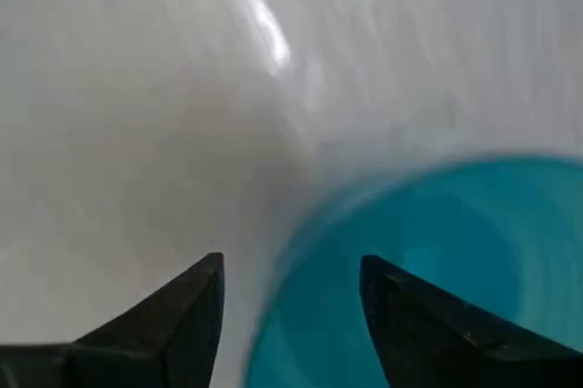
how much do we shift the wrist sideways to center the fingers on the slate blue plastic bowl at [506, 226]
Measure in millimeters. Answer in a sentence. The lateral offset of the slate blue plastic bowl at [506, 226] from the gripper fingertips is 80 mm right.
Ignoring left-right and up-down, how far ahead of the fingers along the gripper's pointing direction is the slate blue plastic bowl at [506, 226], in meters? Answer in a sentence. In the pointing direction, the distance still to close between the jaws and the slate blue plastic bowl at [506, 226] is 0.029 m.
